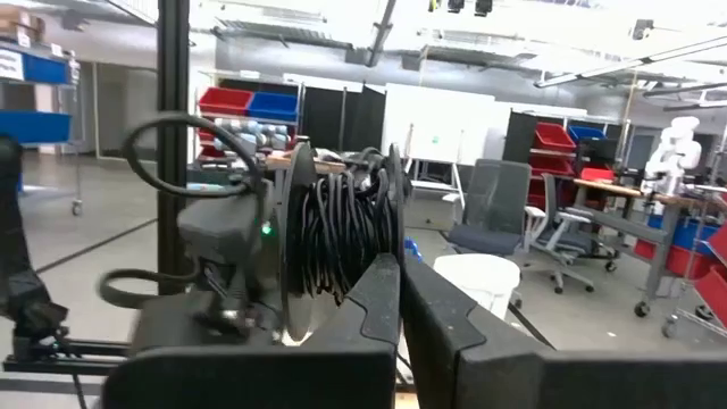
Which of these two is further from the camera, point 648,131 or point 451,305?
point 648,131

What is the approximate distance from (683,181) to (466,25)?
3.184 meters

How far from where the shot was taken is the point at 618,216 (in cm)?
354.3

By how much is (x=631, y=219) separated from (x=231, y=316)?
4.093 m

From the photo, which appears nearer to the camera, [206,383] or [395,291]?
[206,383]

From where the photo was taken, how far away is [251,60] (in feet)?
17.788

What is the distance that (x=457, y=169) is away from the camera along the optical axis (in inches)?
200.29

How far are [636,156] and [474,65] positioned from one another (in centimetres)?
252.4

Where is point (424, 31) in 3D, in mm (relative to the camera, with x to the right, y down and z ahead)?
(854, -2538, 5300)

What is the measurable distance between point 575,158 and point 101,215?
17.751 feet

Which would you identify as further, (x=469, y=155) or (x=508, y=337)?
(x=469, y=155)

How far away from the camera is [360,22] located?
16.561 feet

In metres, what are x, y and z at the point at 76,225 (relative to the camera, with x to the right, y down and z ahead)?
(-2.875, 0.189, 3.625)

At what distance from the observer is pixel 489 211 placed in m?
3.091

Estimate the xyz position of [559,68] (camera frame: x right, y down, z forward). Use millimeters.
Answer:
(2881, -2045, 5414)

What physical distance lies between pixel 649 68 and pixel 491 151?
8.488 ft

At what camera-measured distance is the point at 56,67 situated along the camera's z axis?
138.90 inches

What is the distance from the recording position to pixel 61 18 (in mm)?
5010

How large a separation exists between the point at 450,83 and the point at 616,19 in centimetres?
213.8

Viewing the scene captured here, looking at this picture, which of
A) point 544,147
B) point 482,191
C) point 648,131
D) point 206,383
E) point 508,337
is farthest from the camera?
point 648,131

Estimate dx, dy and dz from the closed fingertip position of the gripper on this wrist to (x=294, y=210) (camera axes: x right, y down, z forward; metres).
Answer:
(-0.034, -0.017, 0.013)

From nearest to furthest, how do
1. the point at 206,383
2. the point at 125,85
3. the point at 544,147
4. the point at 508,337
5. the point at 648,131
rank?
the point at 206,383 < the point at 508,337 < the point at 544,147 < the point at 648,131 < the point at 125,85

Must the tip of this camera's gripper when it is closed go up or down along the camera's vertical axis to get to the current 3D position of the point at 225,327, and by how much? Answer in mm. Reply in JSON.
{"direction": "down", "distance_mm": 67}

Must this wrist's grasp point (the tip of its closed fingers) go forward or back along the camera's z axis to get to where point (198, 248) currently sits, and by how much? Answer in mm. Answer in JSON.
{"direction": "forward", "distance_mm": 146}

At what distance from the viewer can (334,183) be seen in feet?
0.408

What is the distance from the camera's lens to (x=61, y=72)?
11.760 ft

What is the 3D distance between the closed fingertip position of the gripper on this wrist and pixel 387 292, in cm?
3.1
